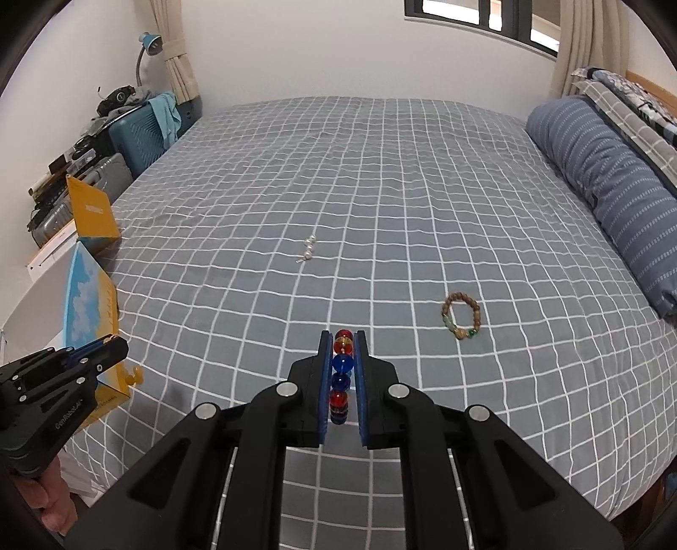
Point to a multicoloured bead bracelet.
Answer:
(341, 363)

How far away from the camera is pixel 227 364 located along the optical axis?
0.265 metres

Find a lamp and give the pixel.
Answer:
(147, 46)

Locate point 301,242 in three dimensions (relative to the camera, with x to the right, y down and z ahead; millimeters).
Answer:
(-68, -53, 399)

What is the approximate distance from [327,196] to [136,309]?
1.319ft

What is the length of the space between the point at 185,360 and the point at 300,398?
0.271 meters

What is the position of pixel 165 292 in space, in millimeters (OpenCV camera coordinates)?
(-279, 25, 335)

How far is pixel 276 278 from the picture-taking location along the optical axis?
34.8cm

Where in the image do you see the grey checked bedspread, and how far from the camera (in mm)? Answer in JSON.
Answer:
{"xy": [380, 190], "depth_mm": 510}

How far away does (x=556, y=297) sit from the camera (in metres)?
0.302

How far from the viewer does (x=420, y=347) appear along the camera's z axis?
272mm

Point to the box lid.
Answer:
(90, 207)

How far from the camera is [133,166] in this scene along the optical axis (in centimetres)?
69.4

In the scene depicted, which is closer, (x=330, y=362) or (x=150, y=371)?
(x=330, y=362)

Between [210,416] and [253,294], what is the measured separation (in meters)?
0.281

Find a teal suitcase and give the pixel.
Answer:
[135, 136]

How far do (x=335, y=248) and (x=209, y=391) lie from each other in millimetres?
264

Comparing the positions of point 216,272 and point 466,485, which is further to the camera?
point 216,272

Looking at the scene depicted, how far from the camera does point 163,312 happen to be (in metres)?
0.310

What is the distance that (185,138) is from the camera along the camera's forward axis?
32.92 inches

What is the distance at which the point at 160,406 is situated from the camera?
221 millimetres

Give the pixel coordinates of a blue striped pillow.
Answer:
(614,190)

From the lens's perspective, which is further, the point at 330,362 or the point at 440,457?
the point at 330,362
